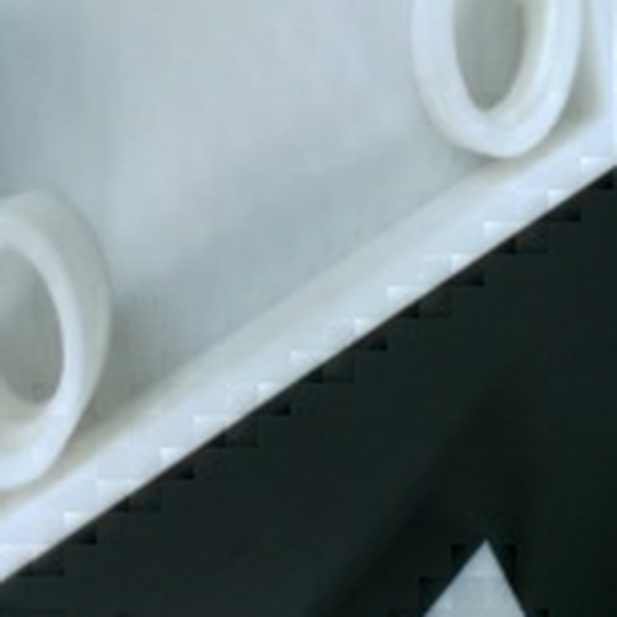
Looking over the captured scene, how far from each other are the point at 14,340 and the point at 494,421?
124mm

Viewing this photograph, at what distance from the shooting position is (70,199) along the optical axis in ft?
0.517

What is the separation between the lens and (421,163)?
16.2 centimetres

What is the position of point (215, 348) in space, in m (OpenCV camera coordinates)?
(-0.023, 0.006, 0.163)

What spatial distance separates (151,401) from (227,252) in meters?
0.027

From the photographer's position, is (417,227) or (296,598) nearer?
(417,227)

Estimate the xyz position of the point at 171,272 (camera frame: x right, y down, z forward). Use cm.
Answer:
(-3.4, -0.5, 16.1)

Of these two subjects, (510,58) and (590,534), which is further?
(590,534)

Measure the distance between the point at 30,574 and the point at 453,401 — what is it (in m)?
0.113

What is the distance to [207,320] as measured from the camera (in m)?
0.163

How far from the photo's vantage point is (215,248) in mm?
161

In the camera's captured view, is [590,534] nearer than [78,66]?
No

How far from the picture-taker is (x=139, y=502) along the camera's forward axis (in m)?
0.168

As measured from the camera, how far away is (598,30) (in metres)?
0.137

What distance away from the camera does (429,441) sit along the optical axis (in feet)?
0.571

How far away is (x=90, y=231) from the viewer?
158mm

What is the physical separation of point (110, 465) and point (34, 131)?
50 millimetres

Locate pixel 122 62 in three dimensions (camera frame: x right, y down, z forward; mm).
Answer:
(-43, -32, 155)

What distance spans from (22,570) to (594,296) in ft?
0.519

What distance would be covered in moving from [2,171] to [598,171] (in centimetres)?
13.7

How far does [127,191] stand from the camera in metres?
0.158
